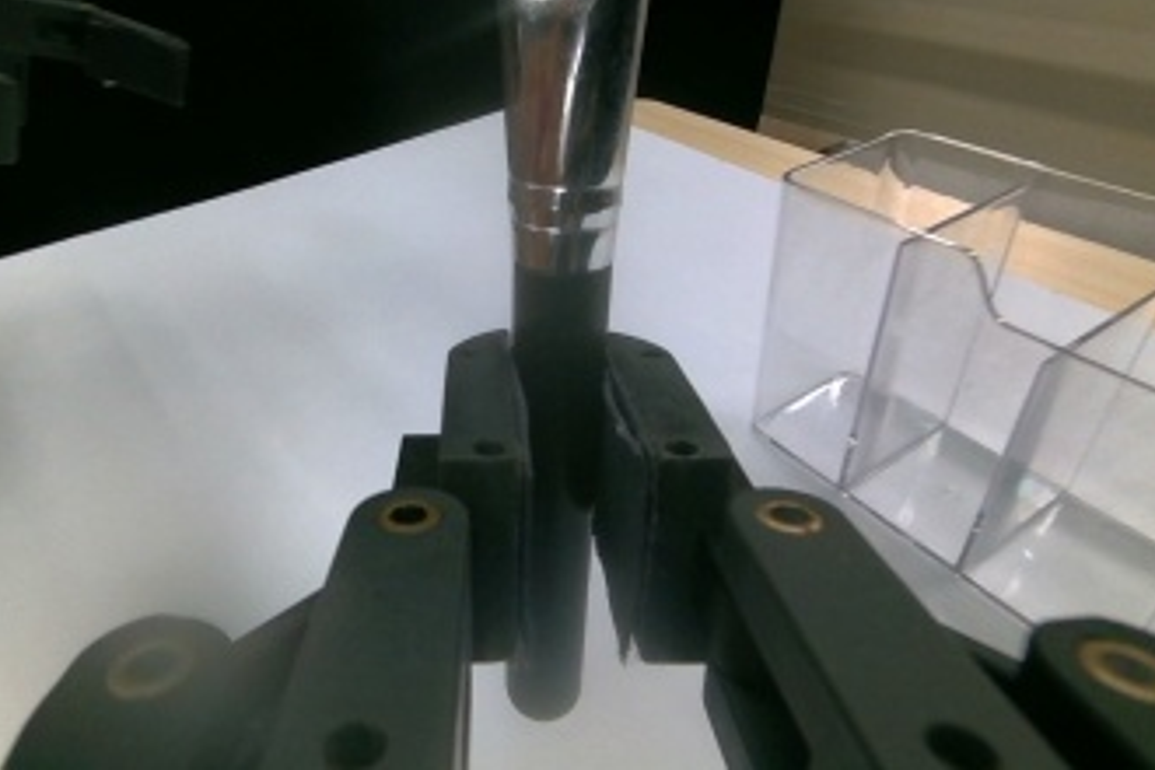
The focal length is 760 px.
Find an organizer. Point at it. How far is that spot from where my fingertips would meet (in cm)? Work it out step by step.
Where the fingertips would meet: pixel (545, 392), depth ≈ 11.2 cm
Organizer: pixel (995, 362), depth ≈ 18.9 cm
Ahead = object depth - fingertip depth = 18.9 - 11.2 = 7.7 cm
Right of the fingertips ≈ 11.9 cm
Down from the fingertips ≈ -0.3 cm
Total distance = √(ahead² + right² + down²) = √(7.7² + 11.9² + (-0.3)²) = 14.2 cm
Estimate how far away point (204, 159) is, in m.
0.80
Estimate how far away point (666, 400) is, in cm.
8.1
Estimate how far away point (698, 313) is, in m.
0.35
